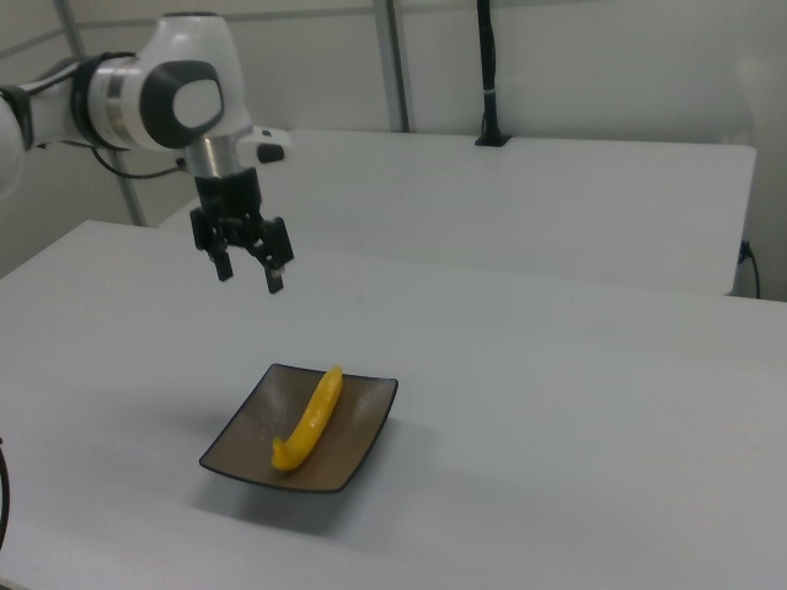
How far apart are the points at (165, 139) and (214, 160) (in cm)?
9.9
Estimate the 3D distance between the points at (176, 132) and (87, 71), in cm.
11.6
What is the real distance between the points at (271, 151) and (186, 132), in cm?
13.0
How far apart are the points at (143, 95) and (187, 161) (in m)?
0.145
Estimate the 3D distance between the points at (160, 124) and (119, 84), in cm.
5.7
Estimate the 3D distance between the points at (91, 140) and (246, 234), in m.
0.211
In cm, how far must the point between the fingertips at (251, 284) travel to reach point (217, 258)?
5.7
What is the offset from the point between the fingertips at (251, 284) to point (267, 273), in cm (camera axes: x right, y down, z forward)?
3.0, -1.3, -4.8
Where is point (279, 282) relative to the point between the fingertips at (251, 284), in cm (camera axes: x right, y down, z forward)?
4.4, -0.3, -3.9
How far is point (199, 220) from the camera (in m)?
0.976
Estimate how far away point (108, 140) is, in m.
0.798
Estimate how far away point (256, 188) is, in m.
0.922
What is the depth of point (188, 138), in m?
0.790
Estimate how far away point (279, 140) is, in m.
0.884
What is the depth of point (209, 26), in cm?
80.8
